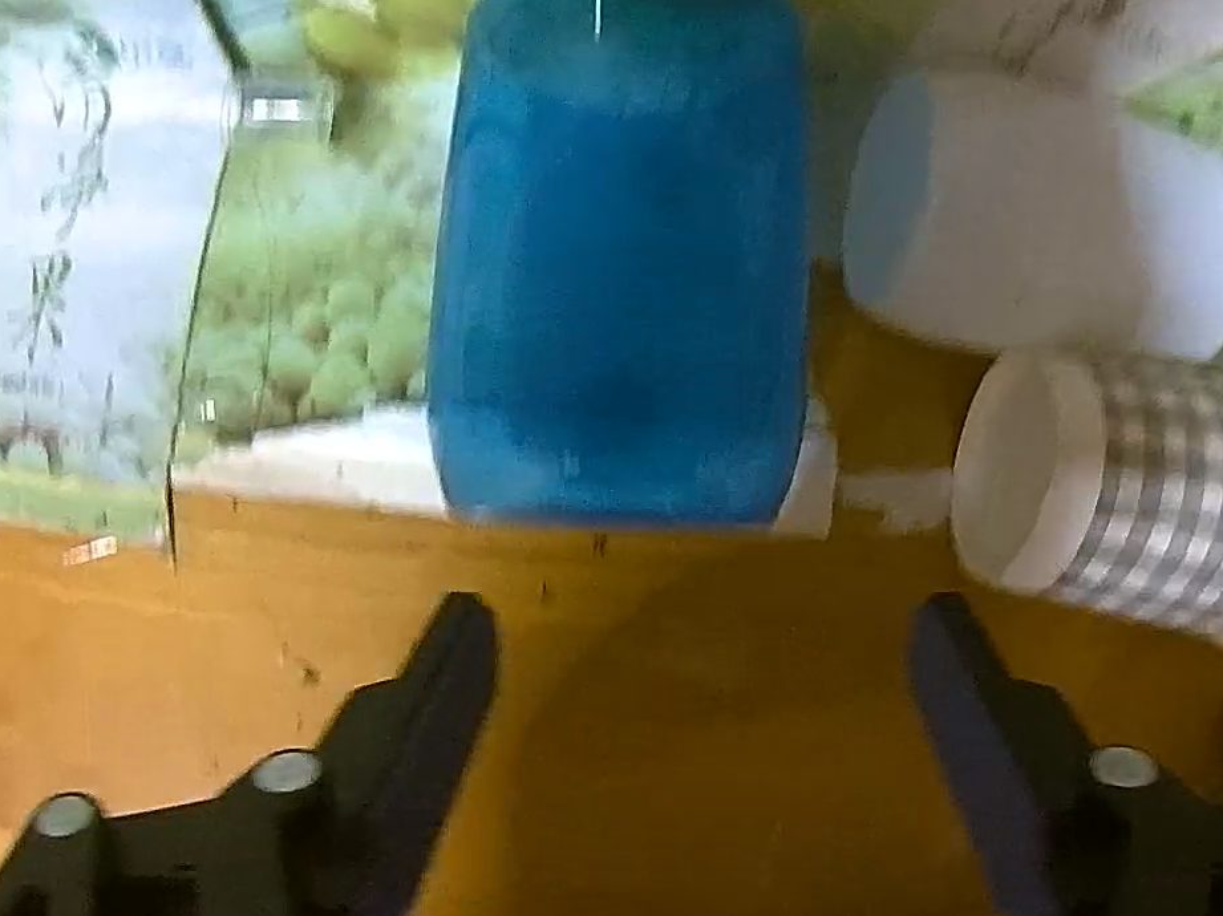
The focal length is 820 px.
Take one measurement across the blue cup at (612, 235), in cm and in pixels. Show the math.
True size ≈ 6.5 cm
Endpoints: (441, 232), (806, 240)
Apparent size = √((806 - 441)² + (240 - 232)²) = 365 px
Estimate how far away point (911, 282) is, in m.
0.164
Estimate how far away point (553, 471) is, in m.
0.131
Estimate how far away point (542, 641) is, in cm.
16.7
